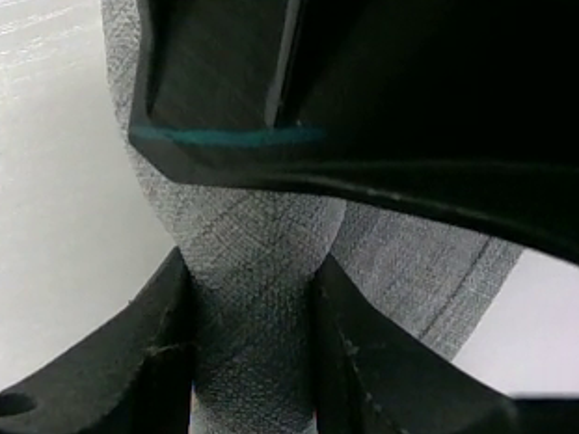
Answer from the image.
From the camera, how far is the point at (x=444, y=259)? Close to 17.8 cm.
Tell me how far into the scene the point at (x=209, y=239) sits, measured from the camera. It's about 12.6 cm away.
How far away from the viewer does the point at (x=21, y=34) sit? Roughly 13.1 cm from the viewpoint.
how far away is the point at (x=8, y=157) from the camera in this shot About 13.9 cm.
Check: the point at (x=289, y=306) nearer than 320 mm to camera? yep
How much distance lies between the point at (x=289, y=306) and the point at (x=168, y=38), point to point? approx 5.4 cm
